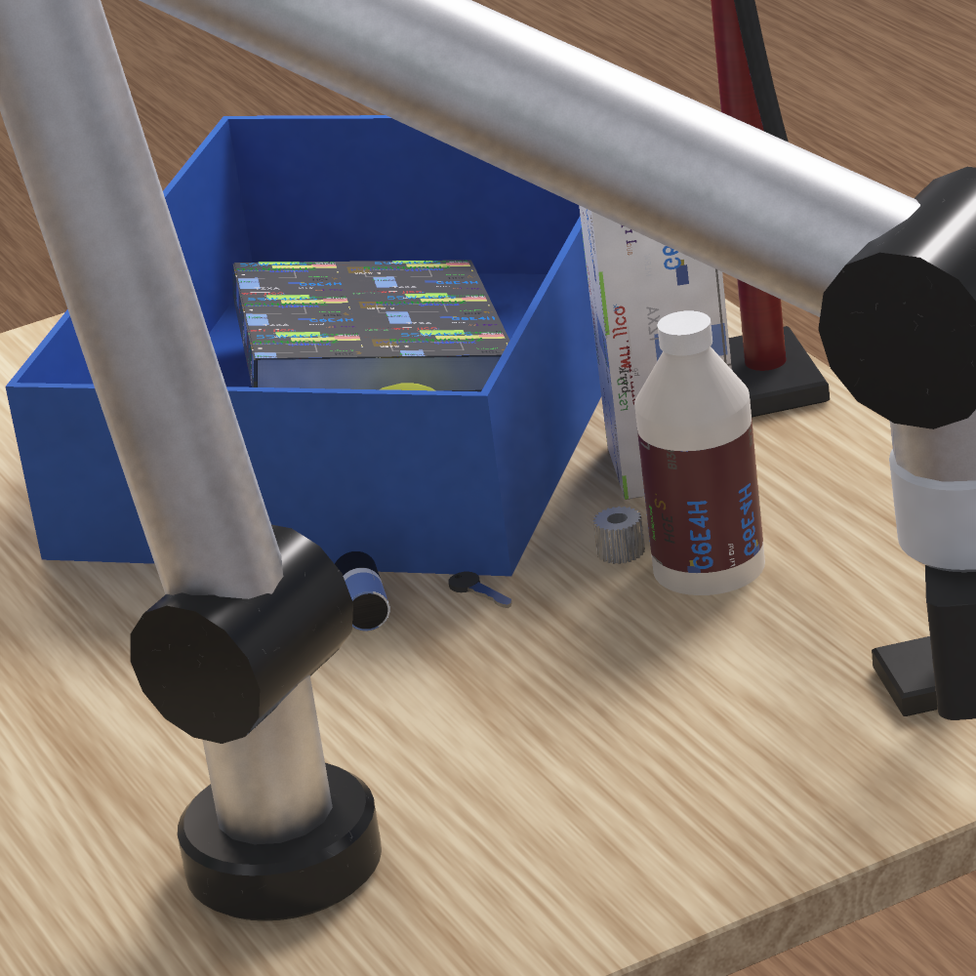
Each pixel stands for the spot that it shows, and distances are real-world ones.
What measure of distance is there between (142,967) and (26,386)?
45.2 cm

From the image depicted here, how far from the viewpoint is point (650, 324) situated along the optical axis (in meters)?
2.04

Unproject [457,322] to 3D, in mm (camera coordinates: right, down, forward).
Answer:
(-19, -105, 2192)

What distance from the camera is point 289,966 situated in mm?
1722

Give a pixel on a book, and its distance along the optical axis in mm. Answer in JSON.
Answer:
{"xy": [367, 324], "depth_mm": 2184}

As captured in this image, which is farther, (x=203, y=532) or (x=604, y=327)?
(x=604, y=327)

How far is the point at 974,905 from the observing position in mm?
3172

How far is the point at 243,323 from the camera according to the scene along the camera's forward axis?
2211 mm

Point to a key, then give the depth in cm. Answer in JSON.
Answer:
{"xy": [476, 588], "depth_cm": 202.0}

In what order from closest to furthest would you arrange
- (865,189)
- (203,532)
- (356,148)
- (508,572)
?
(865,189) < (203,532) < (508,572) < (356,148)

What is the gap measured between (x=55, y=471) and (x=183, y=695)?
15.88 inches

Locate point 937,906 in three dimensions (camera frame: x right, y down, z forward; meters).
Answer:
(0.413, 0.384, 3.177)

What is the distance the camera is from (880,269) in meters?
1.37

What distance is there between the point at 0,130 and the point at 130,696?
326.3 centimetres

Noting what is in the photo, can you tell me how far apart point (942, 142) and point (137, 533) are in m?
2.76

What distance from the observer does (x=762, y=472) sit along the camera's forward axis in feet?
6.91

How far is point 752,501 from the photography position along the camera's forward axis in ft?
6.48

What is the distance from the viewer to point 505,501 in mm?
2016

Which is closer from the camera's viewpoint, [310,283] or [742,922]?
[742,922]
